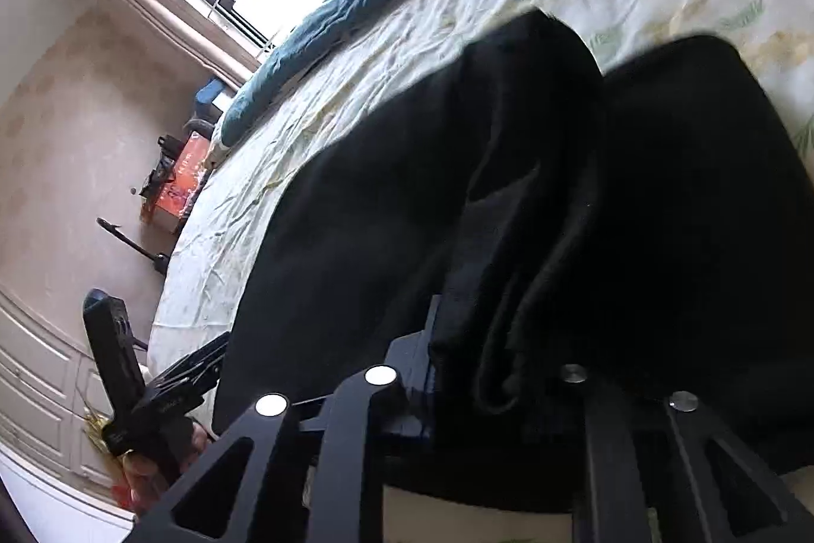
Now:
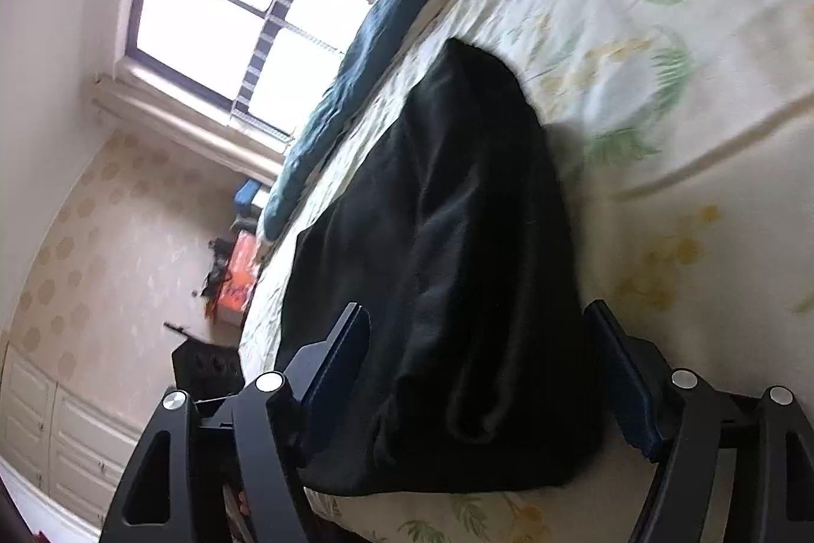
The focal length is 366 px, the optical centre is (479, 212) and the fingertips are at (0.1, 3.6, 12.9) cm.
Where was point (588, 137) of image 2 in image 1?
[804, 112]
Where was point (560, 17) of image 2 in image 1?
out of view
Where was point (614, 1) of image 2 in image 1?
out of view
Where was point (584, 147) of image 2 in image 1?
[804, 119]
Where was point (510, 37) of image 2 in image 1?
out of view
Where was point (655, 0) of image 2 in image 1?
out of view
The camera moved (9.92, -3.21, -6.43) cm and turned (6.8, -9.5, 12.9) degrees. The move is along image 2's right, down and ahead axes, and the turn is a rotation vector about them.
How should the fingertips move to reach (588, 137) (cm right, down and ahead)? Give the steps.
Match in image 1: (804, 112)
Lens distortion: too large to triangulate
Depth by eye ≈ 15.0 cm
Right of the camera ≈ 4.7 cm
Down from the camera ≈ -3.2 cm
Offset = (right, down, depth) − fingertips = (4.7, -3.2, 15.0) − (0.1, 3.6, 12.9) = (4.6, -6.8, 2.1) cm
Between the fingers? no
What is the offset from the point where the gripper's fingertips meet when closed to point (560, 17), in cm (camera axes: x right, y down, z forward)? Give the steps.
Match in image 1: out of view, so can't triangulate
Depth by eye ≈ 23.7 cm
Right of the camera ≈ 5.9 cm
Down from the camera ≈ -14.4 cm
Offset = (right, down, depth) − fingertips = (5.9, -14.4, 23.7) − (0.1, 3.6, 12.9) = (5.8, -18.0, 10.8) cm
Between the fingers? no
